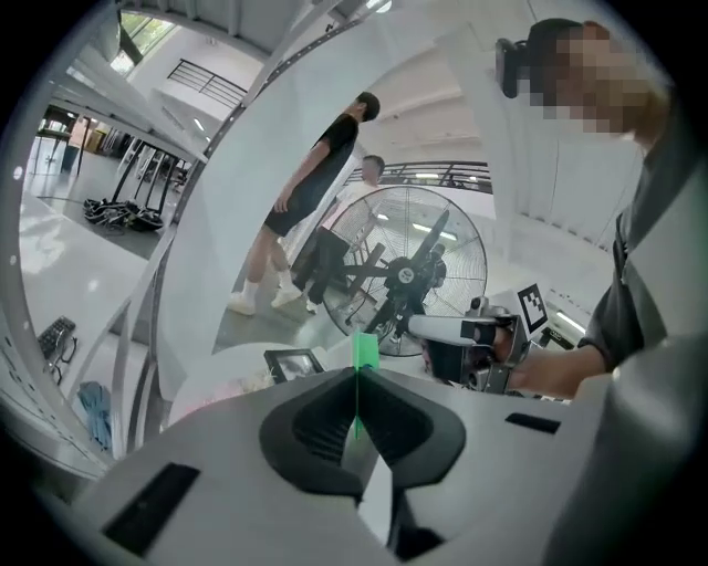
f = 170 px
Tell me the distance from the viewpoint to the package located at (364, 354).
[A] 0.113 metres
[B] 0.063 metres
A
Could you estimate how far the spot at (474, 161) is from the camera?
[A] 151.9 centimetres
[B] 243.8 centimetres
B
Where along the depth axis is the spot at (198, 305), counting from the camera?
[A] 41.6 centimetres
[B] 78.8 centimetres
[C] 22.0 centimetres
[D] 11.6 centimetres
A
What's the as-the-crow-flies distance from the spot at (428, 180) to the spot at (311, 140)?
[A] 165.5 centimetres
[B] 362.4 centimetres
B
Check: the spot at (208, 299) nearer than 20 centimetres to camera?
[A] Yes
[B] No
B
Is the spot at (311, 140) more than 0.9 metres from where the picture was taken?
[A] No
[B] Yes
A
